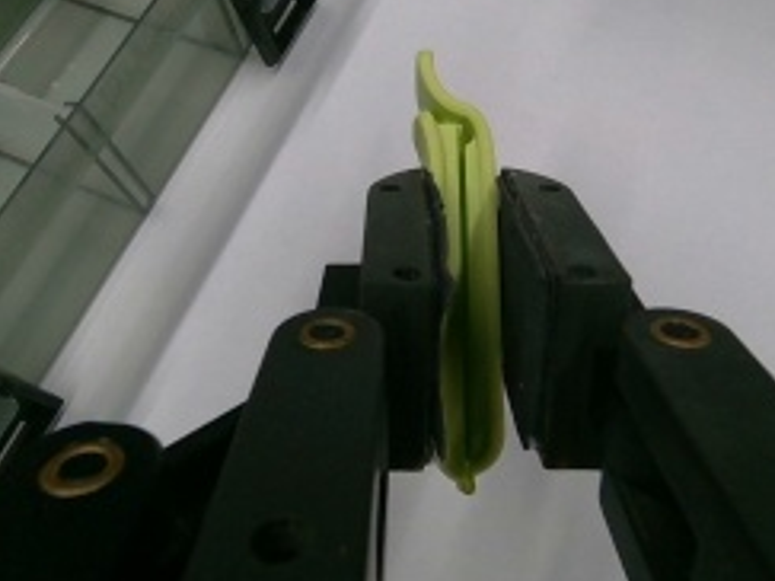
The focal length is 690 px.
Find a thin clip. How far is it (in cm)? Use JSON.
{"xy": [467, 279], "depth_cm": 9.4}
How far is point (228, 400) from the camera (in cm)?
14.7
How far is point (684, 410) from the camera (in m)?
0.06
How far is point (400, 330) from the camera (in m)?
0.08
